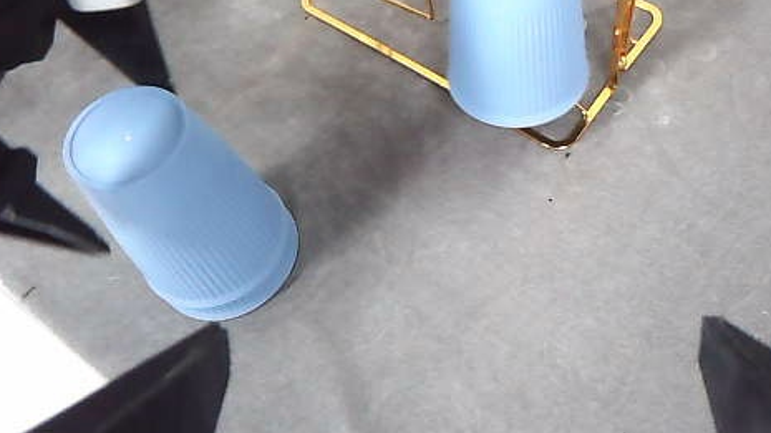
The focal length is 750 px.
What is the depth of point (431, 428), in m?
0.380
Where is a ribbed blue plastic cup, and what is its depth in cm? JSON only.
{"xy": [209, 234], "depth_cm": 36.4}
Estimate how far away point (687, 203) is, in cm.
43.0
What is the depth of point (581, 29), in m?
0.390
